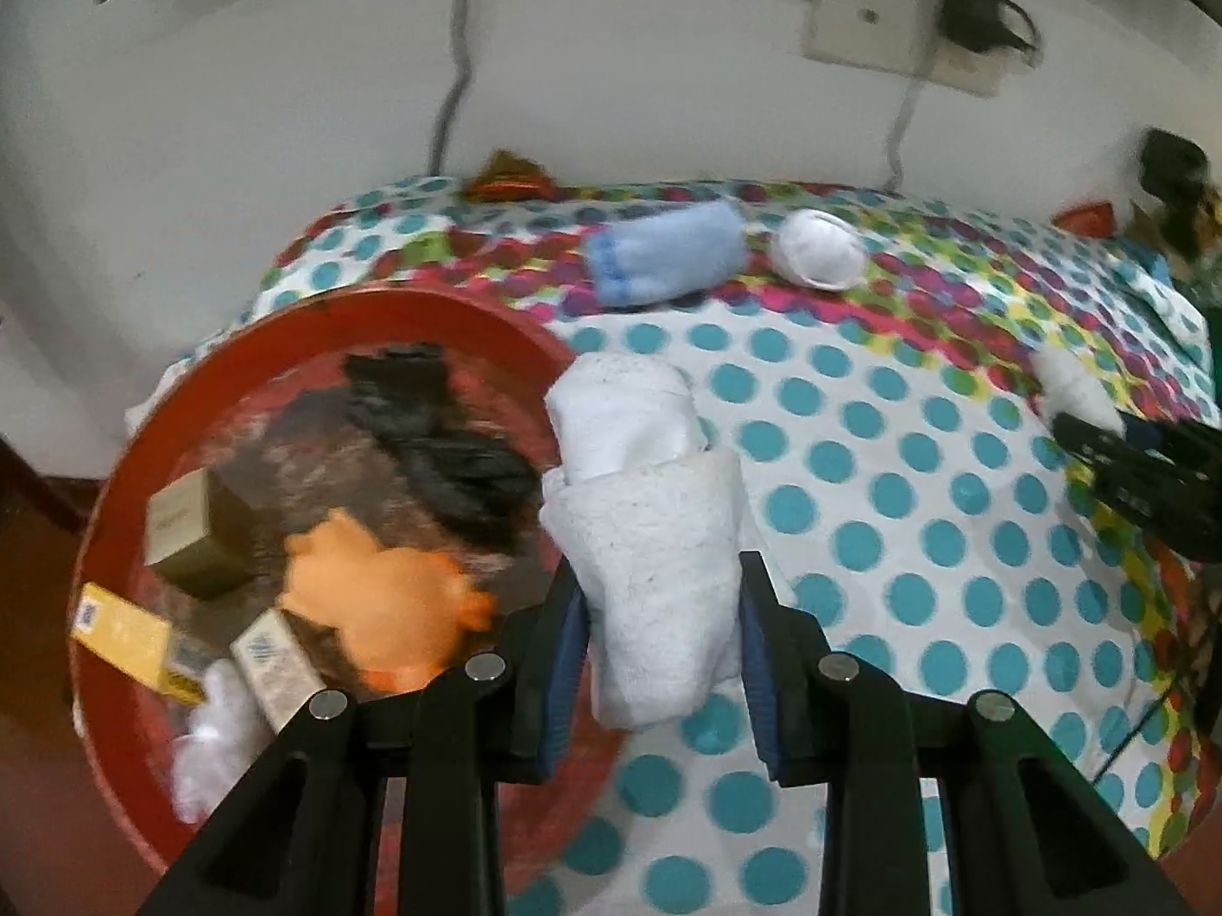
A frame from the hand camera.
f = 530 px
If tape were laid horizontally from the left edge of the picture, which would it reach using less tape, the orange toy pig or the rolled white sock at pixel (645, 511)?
the orange toy pig
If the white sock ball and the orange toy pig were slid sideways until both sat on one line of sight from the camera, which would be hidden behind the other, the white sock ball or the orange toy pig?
the white sock ball
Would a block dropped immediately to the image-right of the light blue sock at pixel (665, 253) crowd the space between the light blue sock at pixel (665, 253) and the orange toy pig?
no
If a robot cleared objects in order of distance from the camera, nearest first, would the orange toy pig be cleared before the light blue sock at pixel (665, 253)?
yes
